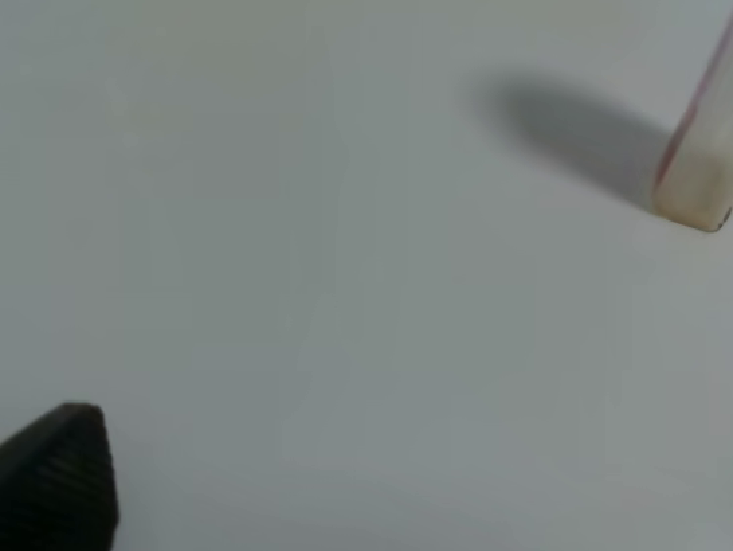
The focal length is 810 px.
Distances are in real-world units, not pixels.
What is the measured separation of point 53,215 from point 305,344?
0.457 feet

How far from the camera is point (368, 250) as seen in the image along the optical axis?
393mm

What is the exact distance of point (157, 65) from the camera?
0.458 m

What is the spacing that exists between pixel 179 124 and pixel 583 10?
26.6cm

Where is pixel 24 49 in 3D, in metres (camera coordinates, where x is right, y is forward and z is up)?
(-0.190, 0.459, 0.126)

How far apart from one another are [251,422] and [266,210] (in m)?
0.114

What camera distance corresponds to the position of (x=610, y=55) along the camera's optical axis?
49.2 cm

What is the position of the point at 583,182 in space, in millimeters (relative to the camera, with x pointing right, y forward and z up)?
(114, 428, 49)

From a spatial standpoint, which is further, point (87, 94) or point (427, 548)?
point (87, 94)

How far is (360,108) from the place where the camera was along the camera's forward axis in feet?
1.475

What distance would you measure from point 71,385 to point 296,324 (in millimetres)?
96

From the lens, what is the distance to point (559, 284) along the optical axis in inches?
15.30

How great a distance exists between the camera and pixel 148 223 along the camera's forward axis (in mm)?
393

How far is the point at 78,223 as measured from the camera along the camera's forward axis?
39.0 centimetres

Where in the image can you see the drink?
(721, 157)

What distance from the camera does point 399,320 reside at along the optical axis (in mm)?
370
